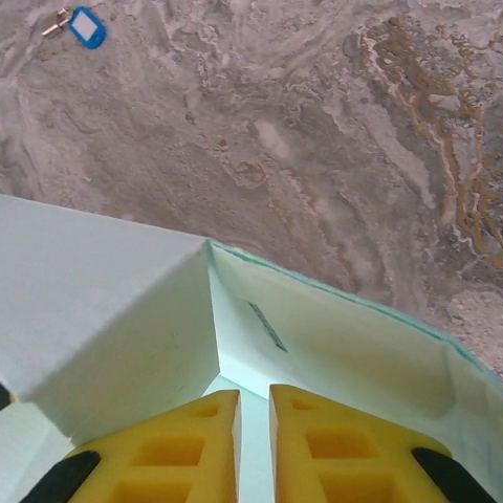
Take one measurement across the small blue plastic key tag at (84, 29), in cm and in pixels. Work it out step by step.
Actual size ≈ 2.2 cm
Endpoints: (76, 37), (97, 19)
Size in pixels = √((97 - 76)² + (37 - 19)²) = 28 px
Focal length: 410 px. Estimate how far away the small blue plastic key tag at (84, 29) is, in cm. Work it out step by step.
Depth = focal length × actual size / size in pixels = 410 × 2.2 / 28 = 32.2 cm
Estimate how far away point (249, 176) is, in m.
0.253
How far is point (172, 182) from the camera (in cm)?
27.5
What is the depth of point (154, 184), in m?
0.280
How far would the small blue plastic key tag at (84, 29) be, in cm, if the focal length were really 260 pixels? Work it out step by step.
Depth = focal length × actual size / size in pixels = 260 × 2.2 / 28 = 20.4 cm
